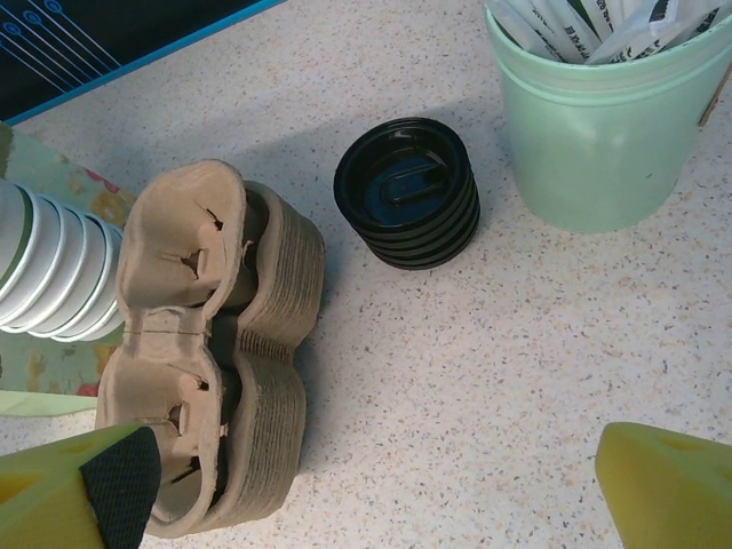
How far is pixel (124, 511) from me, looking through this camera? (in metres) About 0.082 m.
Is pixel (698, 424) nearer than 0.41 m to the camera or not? Yes
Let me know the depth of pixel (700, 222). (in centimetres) Pixel (700, 222) sits about 28.0 cm away.
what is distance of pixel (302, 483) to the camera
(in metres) 0.323 m from the camera.
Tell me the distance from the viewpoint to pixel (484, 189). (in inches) It's roughly 13.5 in from the lens.
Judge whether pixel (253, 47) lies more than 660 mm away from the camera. No
